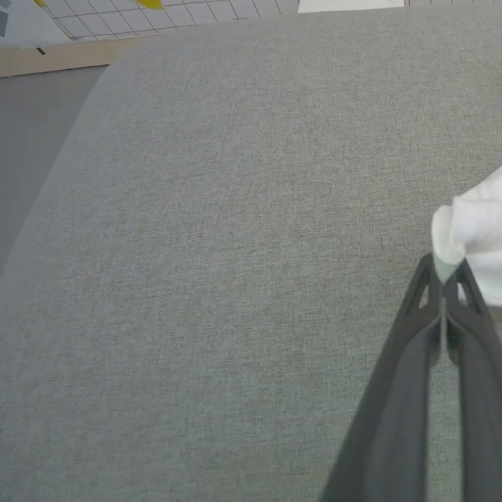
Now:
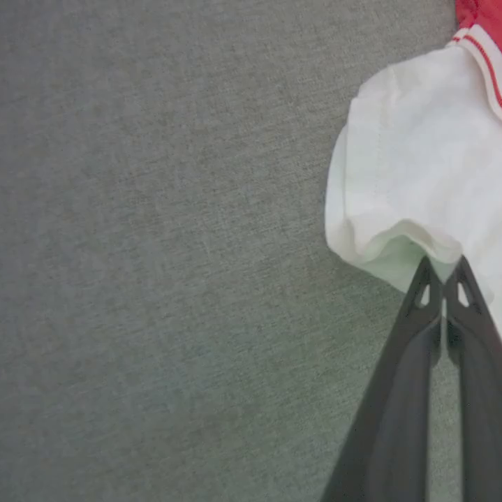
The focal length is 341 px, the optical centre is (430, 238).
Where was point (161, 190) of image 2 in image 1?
[309, 335]
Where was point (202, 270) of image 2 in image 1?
[321, 404]
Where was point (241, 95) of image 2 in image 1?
[379, 275]
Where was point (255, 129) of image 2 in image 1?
[383, 302]
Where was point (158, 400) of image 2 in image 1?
out of view
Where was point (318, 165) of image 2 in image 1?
hidden
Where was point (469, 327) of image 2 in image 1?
on the gripper
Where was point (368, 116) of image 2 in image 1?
hidden
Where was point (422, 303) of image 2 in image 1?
on the gripper
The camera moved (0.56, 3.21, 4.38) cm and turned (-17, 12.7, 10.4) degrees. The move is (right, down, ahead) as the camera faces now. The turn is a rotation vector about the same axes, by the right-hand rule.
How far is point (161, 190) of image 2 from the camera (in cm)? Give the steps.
Match in image 1: (309, 335)
Lens distortion: too large to triangulate
Depth ≈ 12.8 cm
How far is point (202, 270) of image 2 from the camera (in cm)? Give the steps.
Match in image 1: (321, 404)
Lens distortion: small
Without the rotation = (321, 404) rotated by (17, -12.7, -10.4) degrees = (270, 323)
Disparity in x = 270 − 202 = 68 px
Pixels from centre = 270 − 430 = -160 px
Depth = (focal length × move right − pixels from centre × move ahead) ÷ disparity = (341 × 0.56 − (-160) × 4.38) ÷ 68 = (190.96 − (-700.8)) ÷ 68 = 891.76 ÷ 68 = 13.1 cm
